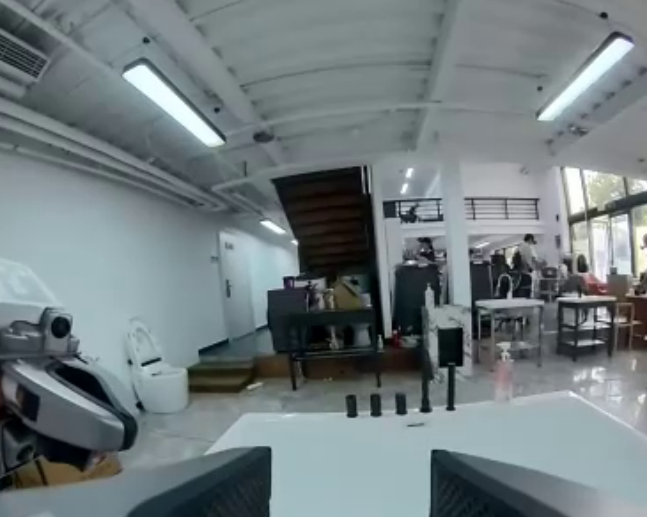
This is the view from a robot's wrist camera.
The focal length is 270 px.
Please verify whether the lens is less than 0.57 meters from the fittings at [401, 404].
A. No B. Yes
A.
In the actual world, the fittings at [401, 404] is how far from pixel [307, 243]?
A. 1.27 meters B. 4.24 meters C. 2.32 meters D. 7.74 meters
B.
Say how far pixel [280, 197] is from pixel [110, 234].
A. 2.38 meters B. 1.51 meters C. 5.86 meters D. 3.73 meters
A.
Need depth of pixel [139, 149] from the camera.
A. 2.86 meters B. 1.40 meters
A.
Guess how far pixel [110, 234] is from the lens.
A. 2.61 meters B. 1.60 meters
A.
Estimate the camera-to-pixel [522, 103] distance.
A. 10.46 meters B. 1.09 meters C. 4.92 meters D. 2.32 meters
D.
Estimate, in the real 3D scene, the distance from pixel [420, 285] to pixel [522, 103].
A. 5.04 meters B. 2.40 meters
B.
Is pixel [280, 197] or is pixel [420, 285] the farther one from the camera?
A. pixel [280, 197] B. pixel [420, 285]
A.
